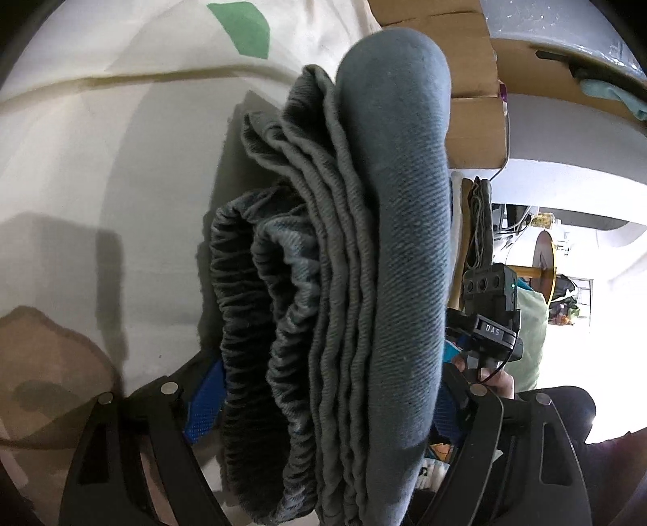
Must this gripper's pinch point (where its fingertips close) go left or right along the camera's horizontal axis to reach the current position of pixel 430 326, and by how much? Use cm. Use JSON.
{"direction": "right", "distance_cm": 2.3}

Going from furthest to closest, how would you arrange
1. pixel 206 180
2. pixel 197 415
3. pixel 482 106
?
pixel 482 106, pixel 206 180, pixel 197 415

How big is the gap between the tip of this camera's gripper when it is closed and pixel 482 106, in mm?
650

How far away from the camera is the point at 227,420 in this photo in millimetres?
91

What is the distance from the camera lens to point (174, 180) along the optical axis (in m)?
0.074

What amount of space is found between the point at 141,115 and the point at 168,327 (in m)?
0.078

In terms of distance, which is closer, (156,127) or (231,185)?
(156,127)

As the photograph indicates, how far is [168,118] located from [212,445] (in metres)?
0.145

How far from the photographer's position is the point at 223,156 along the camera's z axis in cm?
9.1

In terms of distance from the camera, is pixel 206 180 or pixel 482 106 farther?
pixel 482 106

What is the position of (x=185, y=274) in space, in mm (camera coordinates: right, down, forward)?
(-52, 1, 83)

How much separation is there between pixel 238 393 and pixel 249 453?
0.039 m

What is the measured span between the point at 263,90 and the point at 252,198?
7.1cm

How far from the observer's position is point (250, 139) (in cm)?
8.8

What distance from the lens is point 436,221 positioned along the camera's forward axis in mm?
49

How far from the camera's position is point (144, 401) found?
5.5cm

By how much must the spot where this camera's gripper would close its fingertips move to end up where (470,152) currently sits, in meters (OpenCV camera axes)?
(0.405, -0.359, 0.411)

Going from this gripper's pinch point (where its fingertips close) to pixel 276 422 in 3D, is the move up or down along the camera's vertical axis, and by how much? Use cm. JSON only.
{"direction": "down", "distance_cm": 3.5}

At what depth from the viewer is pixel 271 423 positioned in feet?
0.318

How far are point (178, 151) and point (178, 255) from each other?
0.039m

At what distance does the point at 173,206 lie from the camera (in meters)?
0.076

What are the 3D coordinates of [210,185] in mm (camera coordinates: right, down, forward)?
(-46, -34, 89)

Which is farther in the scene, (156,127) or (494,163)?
(494,163)

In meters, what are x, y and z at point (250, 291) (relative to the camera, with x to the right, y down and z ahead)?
(-0.028, 0.008, 0.093)

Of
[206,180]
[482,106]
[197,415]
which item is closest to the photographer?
[197,415]

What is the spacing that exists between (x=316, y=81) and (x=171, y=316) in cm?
10.2

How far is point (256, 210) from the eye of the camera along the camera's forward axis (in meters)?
0.080
